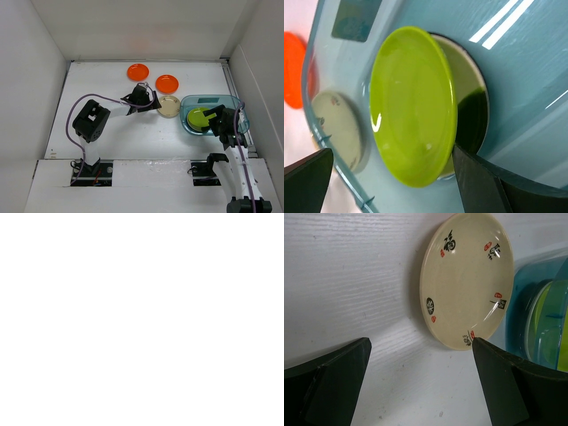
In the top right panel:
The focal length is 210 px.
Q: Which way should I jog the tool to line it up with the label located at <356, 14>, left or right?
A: left
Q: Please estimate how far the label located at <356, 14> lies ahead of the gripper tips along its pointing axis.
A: about 15.7 cm
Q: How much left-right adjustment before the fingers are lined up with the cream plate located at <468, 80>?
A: right: 6.6 cm
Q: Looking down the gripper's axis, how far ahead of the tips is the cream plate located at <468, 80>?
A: about 6.5 cm
